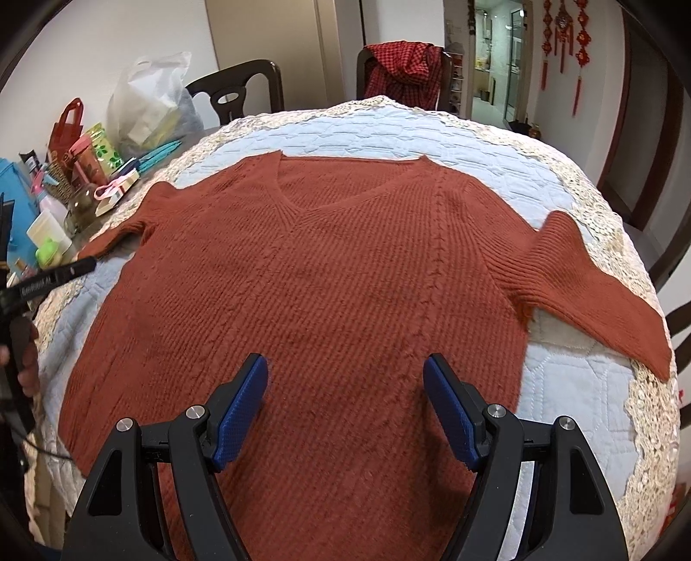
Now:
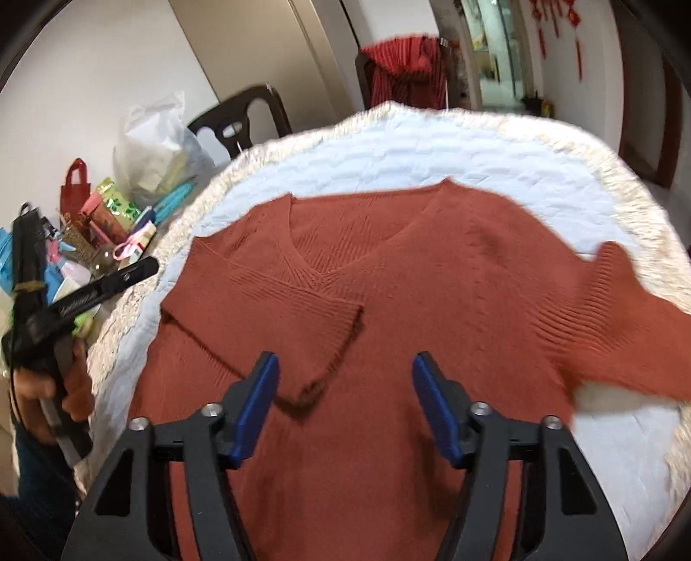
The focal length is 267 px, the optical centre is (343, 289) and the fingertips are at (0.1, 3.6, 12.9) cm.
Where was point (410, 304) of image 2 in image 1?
[381, 236]
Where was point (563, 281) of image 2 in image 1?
[516, 239]
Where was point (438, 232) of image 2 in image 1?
[410, 191]
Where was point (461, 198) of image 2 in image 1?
[433, 172]
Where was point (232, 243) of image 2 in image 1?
[220, 184]
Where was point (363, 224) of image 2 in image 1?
[345, 179]
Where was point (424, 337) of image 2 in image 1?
[392, 261]
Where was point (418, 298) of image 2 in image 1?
[388, 233]
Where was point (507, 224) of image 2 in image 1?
[471, 194]
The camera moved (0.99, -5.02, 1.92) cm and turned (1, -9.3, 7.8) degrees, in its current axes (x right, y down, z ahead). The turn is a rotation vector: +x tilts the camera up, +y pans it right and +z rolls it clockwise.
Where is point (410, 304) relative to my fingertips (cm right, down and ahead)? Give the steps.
In image 1: (381, 236)
Lens distortion: small
With the camera's turn undone = (381, 236) rotated by (-1, 9.3, -7.8) degrees = (419, 231)
Disparity in y = 231 − 304 = -73 px
Pixels from centre = 231 − 289 = -58 px
Depth = (focal length × move down − pixels from centre × move ahead) ÷ disparity = (267 × (-5.02) − (-58) × 1.92) ÷ (-73) = (-1340.34 − (-111.36)) ÷ (-73) = -1228.98 ÷ (-73) = 16.8 cm
Right of the camera = (x − centre x) × depth ÷ focal length = (410 − 343) × 16.8 ÷ 267 = 4.2 cm
Down from the camera = (y − centre y) × depth ÷ focal length = (304 − 289) × 16.8 ÷ 267 = 0.9 cm
From the fingertips = (right, down, depth) − fingertips = (4.2, 0.9, 16.8) − (0.1, 3.6, 12.9) = (4.1, -2.7, 3.9) cm
Between the fingers? no
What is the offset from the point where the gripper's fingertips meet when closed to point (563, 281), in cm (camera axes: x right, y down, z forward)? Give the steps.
In image 1: (516, 239)
Lens distortion: too large to triangulate
Depth ≈ 13.1 cm
Right of the camera ≈ 14.5 cm
Down from the camera ≈ -0.6 cm
From the fingertips = (right, down, depth) − fingertips = (14.5, -0.6, 13.1) − (0.1, 3.6, 12.9) = (14.4, -4.2, 0.2) cm
Between the fingers? no
